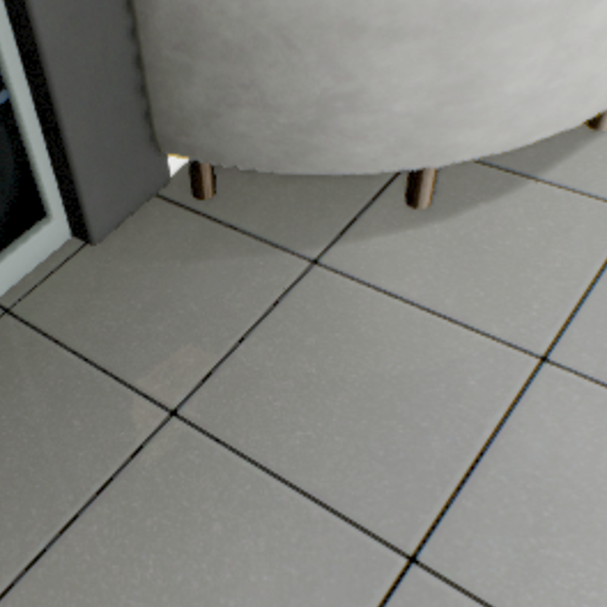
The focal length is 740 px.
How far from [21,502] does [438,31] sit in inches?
44.6

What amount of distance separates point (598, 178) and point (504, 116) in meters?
0.41

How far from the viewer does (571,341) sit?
5.09 ft

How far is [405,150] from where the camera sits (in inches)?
63.3

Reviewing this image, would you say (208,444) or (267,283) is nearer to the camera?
(208,444)

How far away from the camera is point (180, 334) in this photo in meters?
1.54

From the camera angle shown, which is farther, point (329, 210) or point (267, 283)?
point (329, 210)

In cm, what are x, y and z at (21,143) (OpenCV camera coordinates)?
(-62, -35, 154)

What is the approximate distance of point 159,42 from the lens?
59.3 inches

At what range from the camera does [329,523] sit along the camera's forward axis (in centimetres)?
126

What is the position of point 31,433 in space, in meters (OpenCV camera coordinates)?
(-0.54, 0.26, 1.36)

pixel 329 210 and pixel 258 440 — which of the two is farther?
pixel 329 210

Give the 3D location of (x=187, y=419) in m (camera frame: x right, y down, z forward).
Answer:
(-0.23, 0.23, 1.40)

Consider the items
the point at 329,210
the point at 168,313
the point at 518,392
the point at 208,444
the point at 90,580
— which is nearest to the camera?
the point at 90,580

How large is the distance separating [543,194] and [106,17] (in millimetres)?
1055

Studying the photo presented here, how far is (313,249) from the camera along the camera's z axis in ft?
5.67

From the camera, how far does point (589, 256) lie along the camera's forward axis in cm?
172

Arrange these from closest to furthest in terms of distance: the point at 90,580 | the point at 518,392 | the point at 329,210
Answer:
the point at 90,580, the point at 518,392, the point at 329,210

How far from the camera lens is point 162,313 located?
1.59m

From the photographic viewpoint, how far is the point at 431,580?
1.20 meters

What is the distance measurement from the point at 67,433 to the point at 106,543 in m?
0.25

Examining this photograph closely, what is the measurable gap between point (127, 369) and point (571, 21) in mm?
1045

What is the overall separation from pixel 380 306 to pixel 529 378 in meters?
0.31
